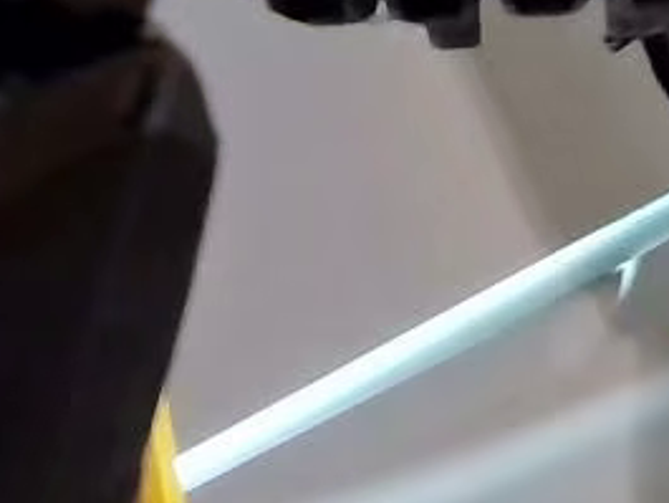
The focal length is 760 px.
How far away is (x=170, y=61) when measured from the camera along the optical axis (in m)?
0.061

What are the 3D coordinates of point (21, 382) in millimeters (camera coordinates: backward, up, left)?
(-57, -9, 21)

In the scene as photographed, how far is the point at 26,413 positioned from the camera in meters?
0.058

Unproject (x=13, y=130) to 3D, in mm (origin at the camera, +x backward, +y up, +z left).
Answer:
(-50, 8, 20)

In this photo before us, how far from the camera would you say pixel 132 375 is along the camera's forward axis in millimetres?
67

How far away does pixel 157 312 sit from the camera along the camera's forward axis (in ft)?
0.223

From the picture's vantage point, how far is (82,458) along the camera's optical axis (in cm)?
6.4

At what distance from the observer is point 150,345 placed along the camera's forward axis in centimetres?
6.8

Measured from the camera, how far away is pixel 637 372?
0.948m

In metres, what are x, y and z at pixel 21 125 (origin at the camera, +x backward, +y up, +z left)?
(-0.051, 0.008, 0.020)

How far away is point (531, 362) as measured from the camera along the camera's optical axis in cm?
100.9

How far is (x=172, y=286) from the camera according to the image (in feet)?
0.227
